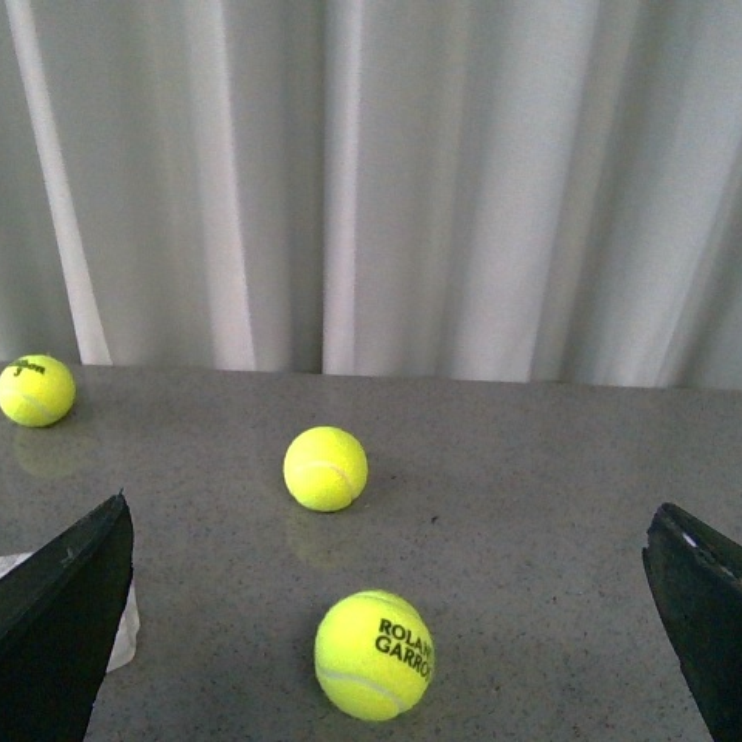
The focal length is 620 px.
How far away along the pointing direction is the ball at [374, 648] from the gripper fingertips in m? Just the number.
=> 0.132
